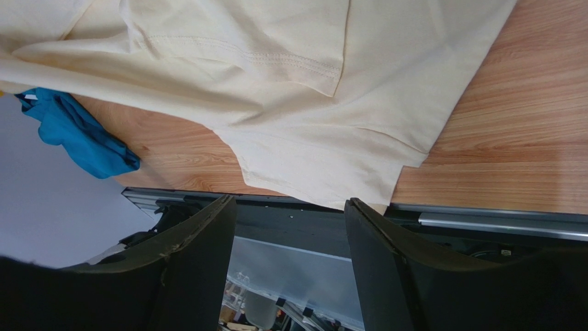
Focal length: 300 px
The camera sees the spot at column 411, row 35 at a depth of 18 cm.
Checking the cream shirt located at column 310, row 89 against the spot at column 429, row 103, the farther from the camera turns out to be the cream shirt located at column 310, row 89.
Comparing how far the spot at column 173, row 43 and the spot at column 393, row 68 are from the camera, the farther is the spot at column 173, row 43.
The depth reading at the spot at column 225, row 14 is 23 cm.
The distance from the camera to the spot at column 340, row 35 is 20 cm.
